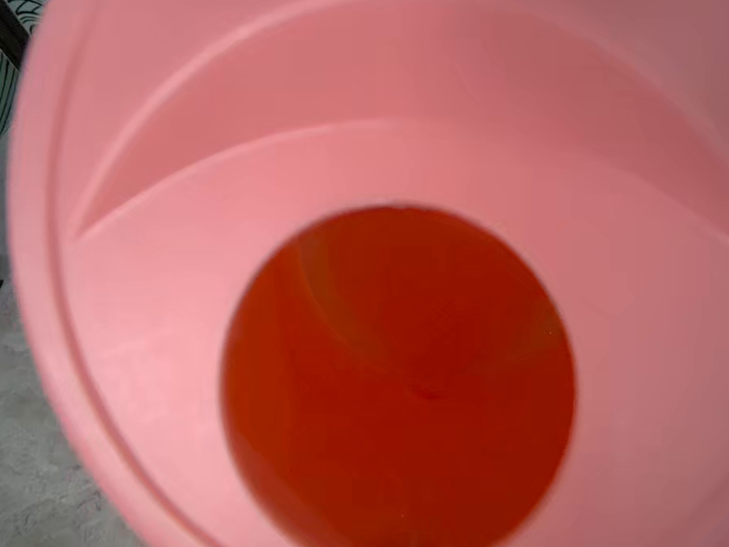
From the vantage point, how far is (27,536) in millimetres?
484

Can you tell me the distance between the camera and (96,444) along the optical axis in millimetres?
61

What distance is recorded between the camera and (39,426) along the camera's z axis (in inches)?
20.72

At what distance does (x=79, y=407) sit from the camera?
0.061m

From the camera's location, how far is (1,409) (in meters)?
0.537
